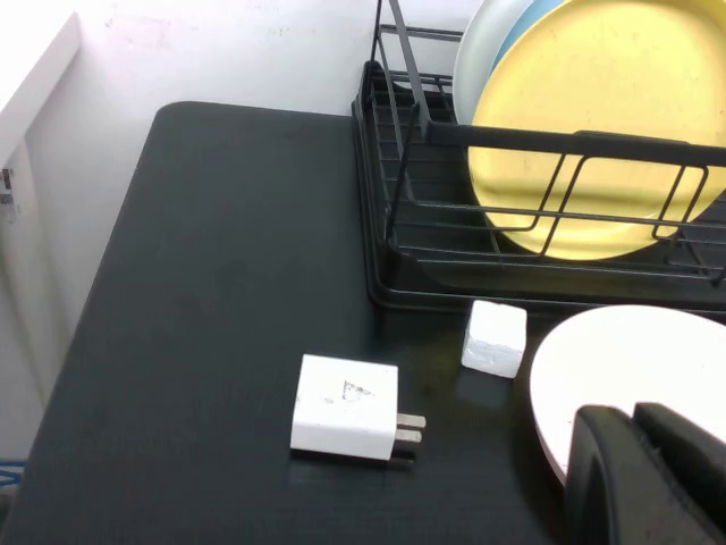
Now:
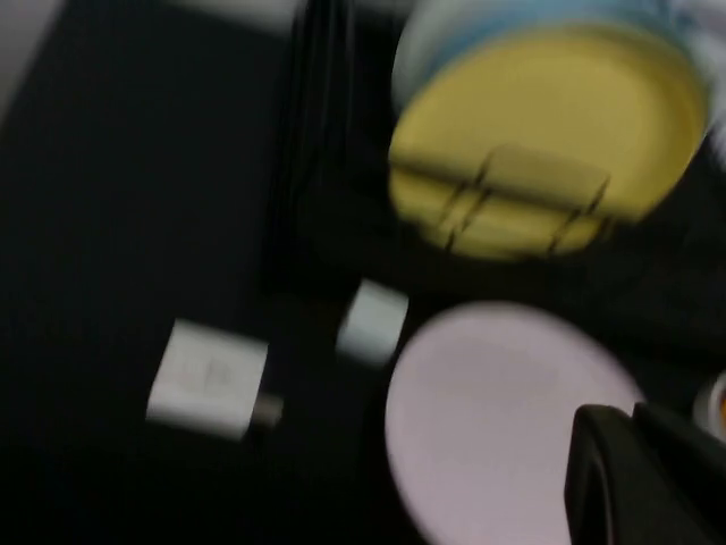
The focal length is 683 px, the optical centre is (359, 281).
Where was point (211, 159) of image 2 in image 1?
[304, 238]
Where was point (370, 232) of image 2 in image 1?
[468, 266]
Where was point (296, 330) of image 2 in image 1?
[420, 359]
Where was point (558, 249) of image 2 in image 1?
[662, 250]
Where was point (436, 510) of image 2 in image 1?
hidden
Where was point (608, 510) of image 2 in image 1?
on the gripper
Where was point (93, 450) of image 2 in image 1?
[247, 486]
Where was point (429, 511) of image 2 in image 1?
hidden
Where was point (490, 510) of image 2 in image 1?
hidden
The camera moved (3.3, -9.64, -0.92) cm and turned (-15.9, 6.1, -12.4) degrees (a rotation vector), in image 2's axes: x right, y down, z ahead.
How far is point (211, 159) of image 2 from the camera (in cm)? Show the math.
In image 1: (304, 238)
Lens distortion: small
Corrected for the turn = (304, 238) rotated by (15.9, -6.1, 12.4) degrees = (257, 18)
Shift in y = 18 - 159 = -141 px
Pixels from centre = 18 - 281 = -263 px
Depth = (focal length · move down - pixels from centre · move ahead) / shift = (683 · (-9.64) - (-263) · (-0.92)) / (-141) = (-6584.12 - 241.96) / (-141) = -6826.08 / (-141) = 48.4 cm
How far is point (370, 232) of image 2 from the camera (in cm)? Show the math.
In image 1: (468, 266)
Lens distortion: small
Corrected for the turn = (468, 266) rotated by (15.9, -6.1, 12.4) degrees = (419, 90)
Shift in y = 90 - 232 = -142 px
Pixels from centre = 90 - 281 = -191 px
Depth = (focal length · move down - pixels from centre · move ahead) / shift = (683 · (-9.64) - (-191) · (-0.92)) / (-142) = (-6584.12 - 175.72) / (-142) = -6759.84 / (-142) = 47.6 cm
